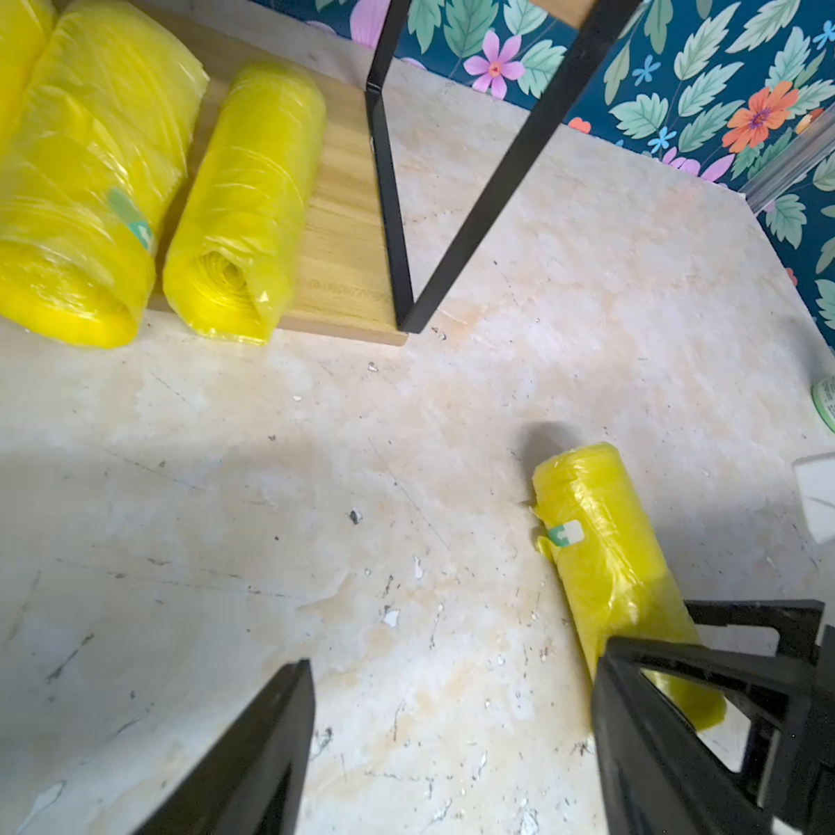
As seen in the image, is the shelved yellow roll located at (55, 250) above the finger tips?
yes

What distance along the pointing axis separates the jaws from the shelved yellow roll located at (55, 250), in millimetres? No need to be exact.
about 94 millimetres

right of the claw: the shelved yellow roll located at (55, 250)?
no

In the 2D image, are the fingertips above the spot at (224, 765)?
yes

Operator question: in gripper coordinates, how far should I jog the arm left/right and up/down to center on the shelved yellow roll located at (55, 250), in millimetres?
left 130 millimetres / up 66 millimetres

